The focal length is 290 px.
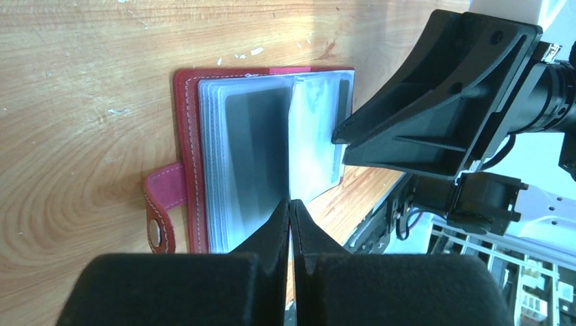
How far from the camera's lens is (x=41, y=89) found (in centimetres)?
9.1

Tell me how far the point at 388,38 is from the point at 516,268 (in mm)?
5596

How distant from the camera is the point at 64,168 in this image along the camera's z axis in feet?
0.332

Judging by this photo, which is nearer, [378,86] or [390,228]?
[378,86]

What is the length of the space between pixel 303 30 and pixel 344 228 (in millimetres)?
213

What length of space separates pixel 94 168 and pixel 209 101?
53 mm

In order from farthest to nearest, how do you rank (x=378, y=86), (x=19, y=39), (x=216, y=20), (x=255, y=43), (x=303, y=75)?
(x=378, y=86) → (x=303, y=75) → (x=255, y=43) → (x=216, y=20) → (x=19, y=39)

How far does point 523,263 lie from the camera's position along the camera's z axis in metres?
4.472

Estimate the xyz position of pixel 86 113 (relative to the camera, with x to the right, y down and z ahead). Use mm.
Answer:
(-73, -19, 103)

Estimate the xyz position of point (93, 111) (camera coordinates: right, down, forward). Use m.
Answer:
(-0.072, -0.019, 0.104)

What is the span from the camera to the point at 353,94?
0.243 m

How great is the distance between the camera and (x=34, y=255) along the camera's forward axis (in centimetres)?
10.0

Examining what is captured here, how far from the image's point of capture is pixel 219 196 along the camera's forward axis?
0.152m

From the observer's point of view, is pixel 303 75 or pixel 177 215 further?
pixel 303 75

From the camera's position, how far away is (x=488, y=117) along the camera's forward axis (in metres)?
0.182

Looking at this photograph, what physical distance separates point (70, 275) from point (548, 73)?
0.965ft

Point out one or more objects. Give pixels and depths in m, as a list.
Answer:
- card holder (185, 129): 0.132 m

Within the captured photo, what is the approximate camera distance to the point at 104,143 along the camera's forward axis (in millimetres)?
109
